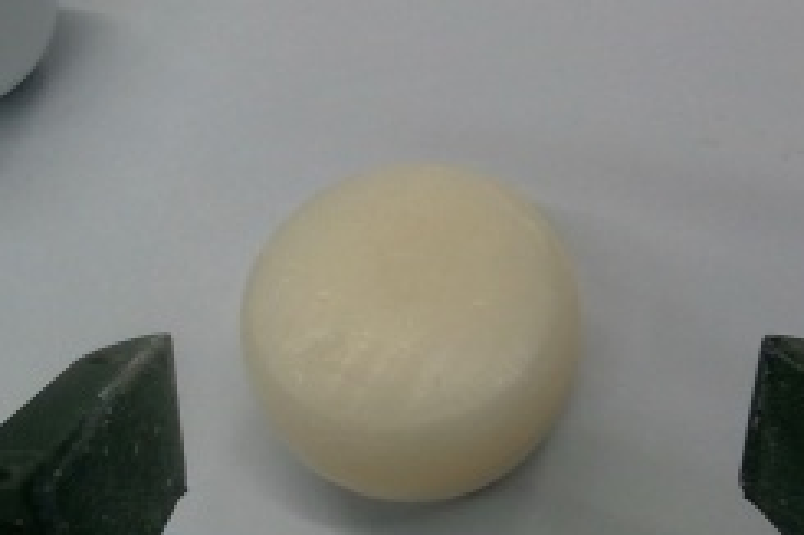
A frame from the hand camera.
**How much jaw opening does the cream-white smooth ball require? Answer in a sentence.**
Measured across, the cream-white smooth ball comes to 0.064 m.

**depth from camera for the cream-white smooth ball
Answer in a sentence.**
From the viewpoint of this photo, the cream-white smooth ball is 0.130 m away.

